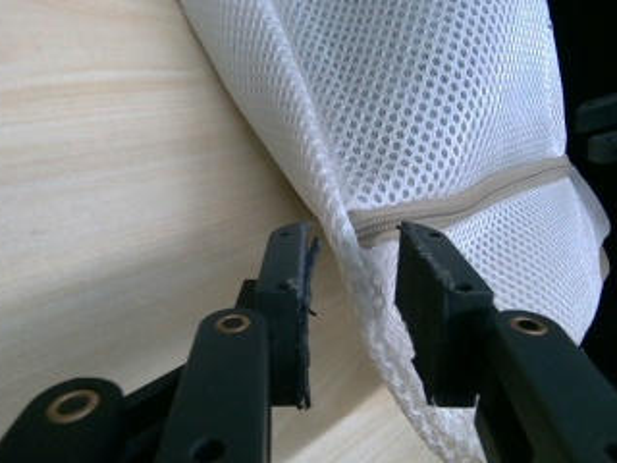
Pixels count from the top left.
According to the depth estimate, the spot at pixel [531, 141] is 21 cm from the camera.
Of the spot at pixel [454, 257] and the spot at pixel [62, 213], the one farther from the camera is the spot at pixel [62, 213].
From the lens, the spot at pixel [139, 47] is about 18 cm away.
